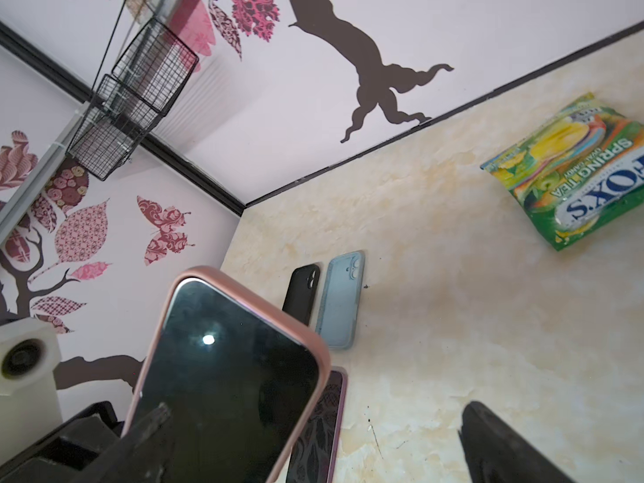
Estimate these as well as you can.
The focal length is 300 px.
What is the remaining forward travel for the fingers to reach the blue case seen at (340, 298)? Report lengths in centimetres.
33.9 cm
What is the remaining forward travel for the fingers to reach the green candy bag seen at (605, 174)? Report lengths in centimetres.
22.1 cm
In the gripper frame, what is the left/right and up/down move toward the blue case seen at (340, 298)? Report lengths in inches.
1.7 in to the right, 7.7 in down
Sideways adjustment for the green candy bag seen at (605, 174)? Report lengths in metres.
0.282 m to the right
